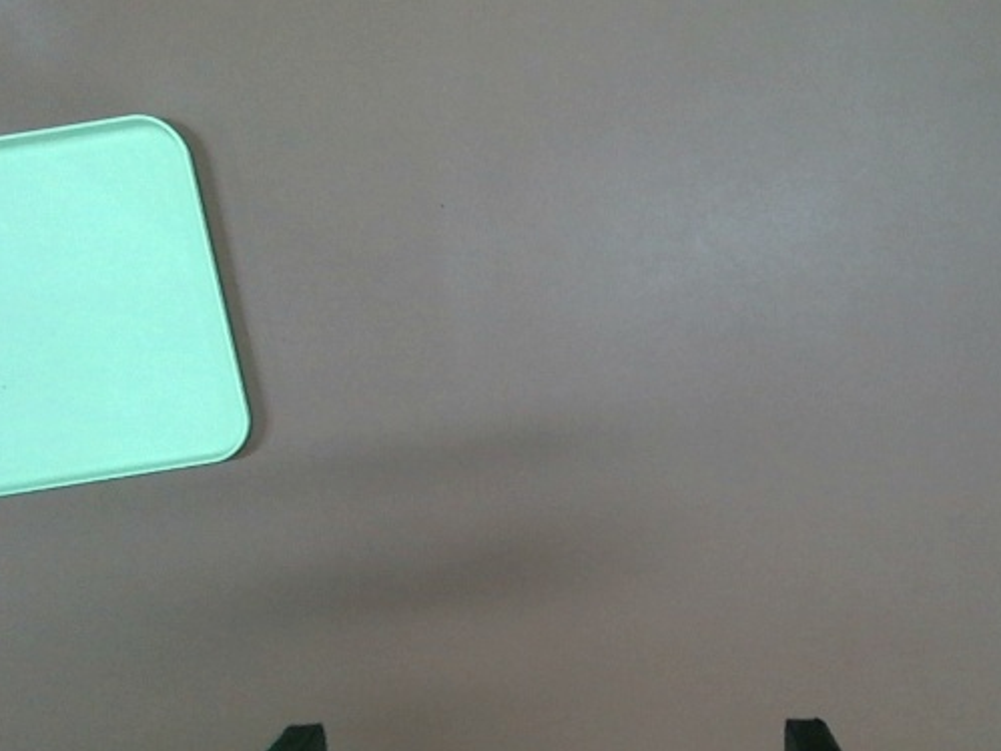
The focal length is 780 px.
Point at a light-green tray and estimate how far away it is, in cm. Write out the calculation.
Position in the image: (97, 344)
Opposite edges: (55, 130), (108, 477)
Size in pixels = √((108 − 55)² + (477 − 130)²) = 351 px
True size ≈ 26.7 cm
Distance = focal length × true size ÷ size in pixels = 780 × 26.7 ÷ 351 = 59.3 cm
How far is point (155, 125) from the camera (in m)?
0.579
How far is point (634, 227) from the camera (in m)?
0.592
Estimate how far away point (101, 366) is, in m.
0.608
